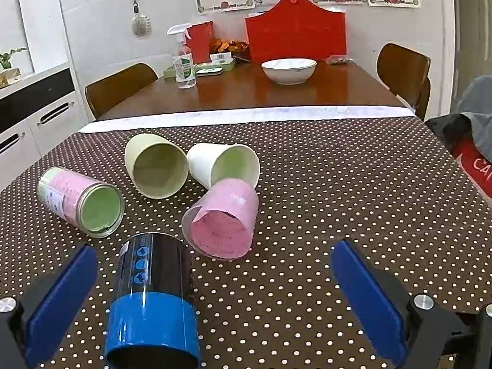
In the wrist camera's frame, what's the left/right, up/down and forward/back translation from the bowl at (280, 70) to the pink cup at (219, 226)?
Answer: Left: 18.3 cm, then down: 32.2 cm, then back: 52.6 cm.
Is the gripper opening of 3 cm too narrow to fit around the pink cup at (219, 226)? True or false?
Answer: True.
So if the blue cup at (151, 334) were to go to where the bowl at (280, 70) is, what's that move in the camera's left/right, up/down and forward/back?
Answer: Right: 22.6 cm, then up: 36.7 cm, then forward: 64.6 cm.
